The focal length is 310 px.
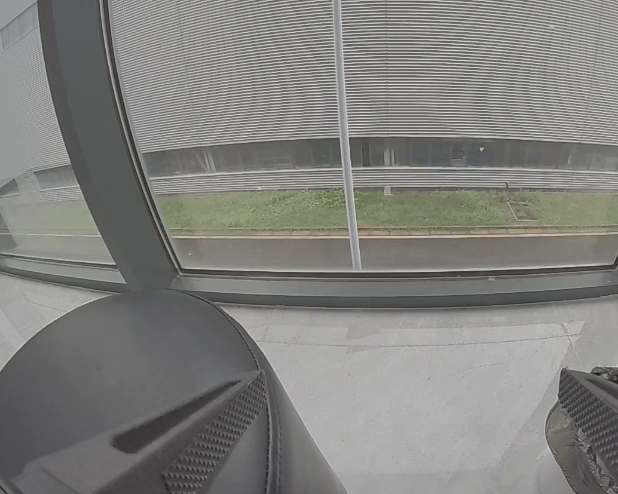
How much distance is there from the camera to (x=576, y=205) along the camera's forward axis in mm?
596

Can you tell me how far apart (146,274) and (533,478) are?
3.460 feet

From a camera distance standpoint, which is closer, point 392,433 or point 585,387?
point 585,387

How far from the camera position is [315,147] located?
27.90 inches

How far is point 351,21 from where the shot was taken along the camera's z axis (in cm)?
53.2

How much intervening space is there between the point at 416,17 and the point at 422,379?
0.770 m

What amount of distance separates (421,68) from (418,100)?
2.69 inches

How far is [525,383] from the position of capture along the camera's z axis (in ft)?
1.759

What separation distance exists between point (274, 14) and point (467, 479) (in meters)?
0.979

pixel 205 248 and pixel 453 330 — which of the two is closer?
pixel 453 330

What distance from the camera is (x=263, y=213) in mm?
850

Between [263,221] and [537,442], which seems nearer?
[537,442]

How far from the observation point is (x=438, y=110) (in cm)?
58.2

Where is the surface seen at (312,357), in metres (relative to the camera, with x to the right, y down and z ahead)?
(0.000, 0.265, 0.744)

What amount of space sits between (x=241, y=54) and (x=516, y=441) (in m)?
0.986

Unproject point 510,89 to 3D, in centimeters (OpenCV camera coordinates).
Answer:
(41.0, -34.1, 50.7)

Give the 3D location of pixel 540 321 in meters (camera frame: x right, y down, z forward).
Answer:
(0.587, 0.213, 0.645)

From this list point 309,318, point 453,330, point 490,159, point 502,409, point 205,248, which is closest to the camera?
point 502,409

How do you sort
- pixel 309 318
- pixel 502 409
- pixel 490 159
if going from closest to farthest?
pixel 502 409
pixel 490 159
pixel 309 318

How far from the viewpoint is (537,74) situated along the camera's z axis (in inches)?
18.46

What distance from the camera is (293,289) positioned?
0.885m

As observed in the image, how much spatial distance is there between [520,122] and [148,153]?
37.76 inches

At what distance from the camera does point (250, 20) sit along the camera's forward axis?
1.910ft
